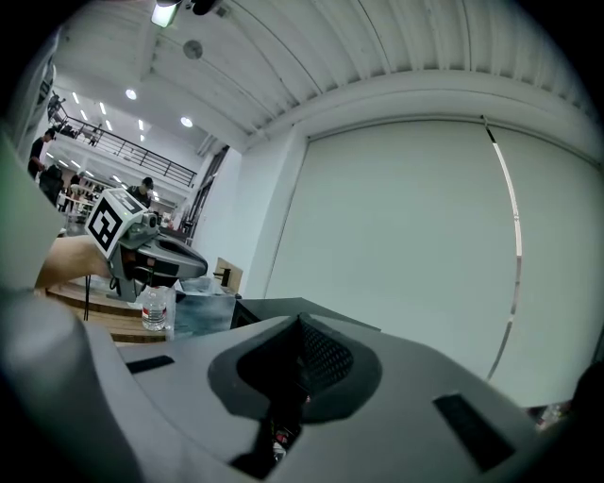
The point at (175, 183) is at a depth of 162.7 in.
The camera is separated from the point at (316, 358) by 3.4 in.
Measured from the camera, the point at (414, 167) is 28.6 in away.
Of the point at (187, 190) and the point at (377, 158), the one nearer the lens is the point at (377, 158).
The range from the camera to the point at (216, 313) is 34.9 in.
The real-world distance between the point at (316, 358) and the point at (216, 313) is approximately 43.4 in.
The range from the camera to the point at (172, 233) is 58.3 in.
A string stretched from the point at (172, 233) to the point at (377, 158) would measure 94.1 in.
